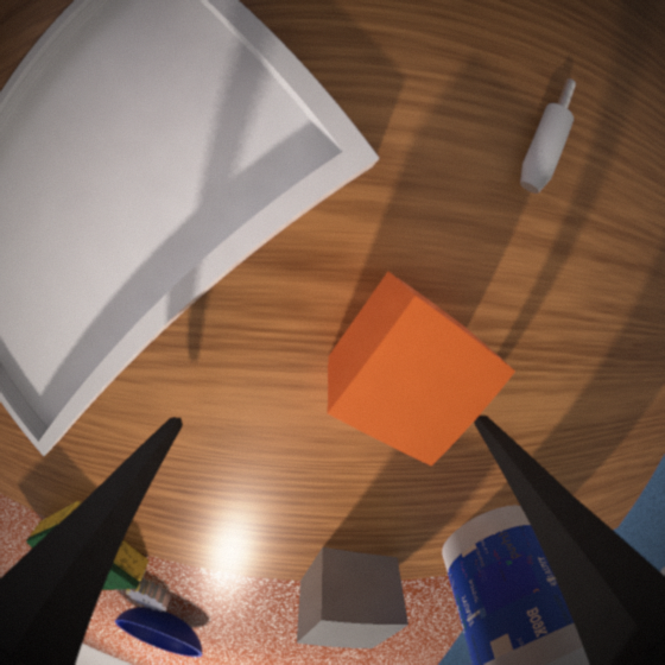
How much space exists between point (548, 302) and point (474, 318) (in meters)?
0.033

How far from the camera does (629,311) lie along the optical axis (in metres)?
0.108

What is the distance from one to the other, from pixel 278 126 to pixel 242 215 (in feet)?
0.098

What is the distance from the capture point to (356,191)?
3.74 inches

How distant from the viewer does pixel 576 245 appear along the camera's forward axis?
0.325 ft

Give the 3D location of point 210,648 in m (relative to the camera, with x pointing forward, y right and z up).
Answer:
(0.239, -0.143, -0.371)

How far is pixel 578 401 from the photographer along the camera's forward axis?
122 mm

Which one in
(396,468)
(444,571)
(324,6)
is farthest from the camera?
(444,571)

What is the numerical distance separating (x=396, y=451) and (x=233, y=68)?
0.501ft

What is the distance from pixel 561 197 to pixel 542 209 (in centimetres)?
1.1

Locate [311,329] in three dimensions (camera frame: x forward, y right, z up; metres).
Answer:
(0.110, -0.007, 0.001)

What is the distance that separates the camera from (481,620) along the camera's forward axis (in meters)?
0.096

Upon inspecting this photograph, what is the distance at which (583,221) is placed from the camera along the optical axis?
0.315ft

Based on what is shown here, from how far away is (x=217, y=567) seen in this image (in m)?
0.160

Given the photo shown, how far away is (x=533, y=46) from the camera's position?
0.240ft

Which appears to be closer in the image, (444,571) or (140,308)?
(140,308)
